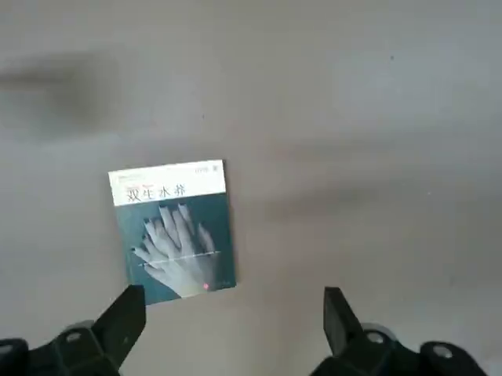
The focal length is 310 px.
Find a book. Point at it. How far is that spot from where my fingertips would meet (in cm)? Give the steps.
Where the fingertips would meet: at (236, 291), depth ≈ 15.6 cm
Book: at (171, 207), depth ≈ 45.9 cm
Forward = object depth − fingertip depth = 45.9 − 15.6 = 30.3 cm
Right of the fingertips ≈ -11.4 cm
Down from the fingertips ≈ -2.8 cm
Distance = √(forward² + right² + down²) = √(30.3² + (-11.4)² + (-2.8)²) = 32.5 cm
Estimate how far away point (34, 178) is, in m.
0.460
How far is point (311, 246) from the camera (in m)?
0.505
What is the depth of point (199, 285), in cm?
48.5
